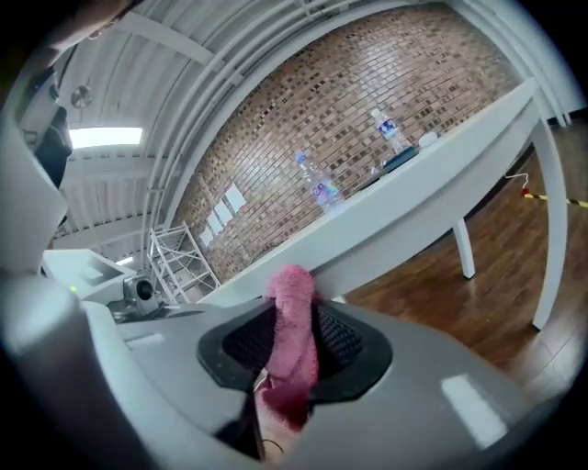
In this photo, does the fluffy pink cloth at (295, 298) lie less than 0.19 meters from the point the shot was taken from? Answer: Yes
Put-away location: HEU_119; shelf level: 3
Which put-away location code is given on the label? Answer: The put-away location code is HEU_119.
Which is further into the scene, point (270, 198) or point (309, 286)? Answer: Point (270, 198)
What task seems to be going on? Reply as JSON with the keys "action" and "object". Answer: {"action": "handling", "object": "pink cloth"}
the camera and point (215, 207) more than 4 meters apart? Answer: No
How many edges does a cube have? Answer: Twelve edges
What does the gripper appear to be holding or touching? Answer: A fuzzy pink cloth
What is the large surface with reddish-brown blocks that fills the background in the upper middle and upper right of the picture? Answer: It is a brick wall.
